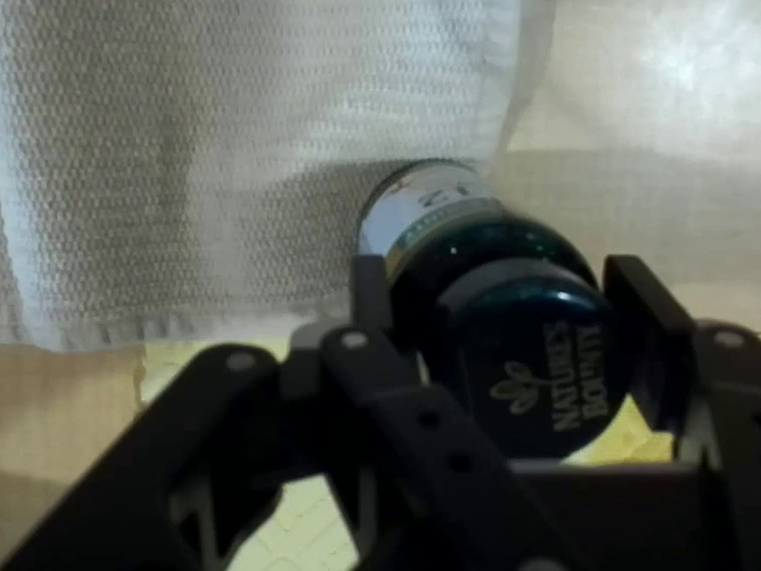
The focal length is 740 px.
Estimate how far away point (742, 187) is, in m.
0.253
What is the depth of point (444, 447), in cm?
9.1
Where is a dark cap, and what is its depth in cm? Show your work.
Pixel: (525, 360)
Edge pixels: (459, 278), (604, 427)
Span in pixels = sqrt((604 - 459)^2 + (427 - 278)^2) = 208 px
True span ≈ 4.1 cm
Distance from the camera = focal length * true span / span in pixels = 740 * 4.1 / 208 = 14.6 cm
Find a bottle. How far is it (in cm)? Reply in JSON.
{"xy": [503, 314], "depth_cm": 13.8}
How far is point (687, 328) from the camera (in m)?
0.132
